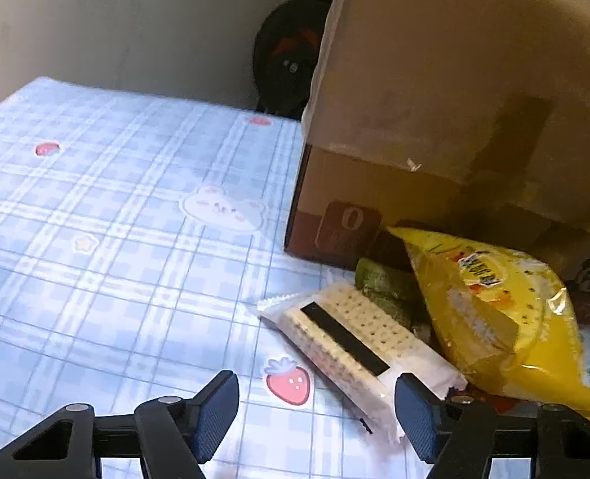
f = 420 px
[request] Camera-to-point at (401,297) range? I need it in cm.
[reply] 26.8
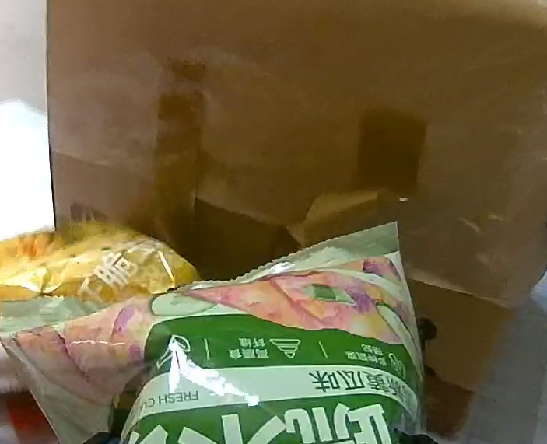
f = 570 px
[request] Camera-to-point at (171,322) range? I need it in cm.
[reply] 15.1
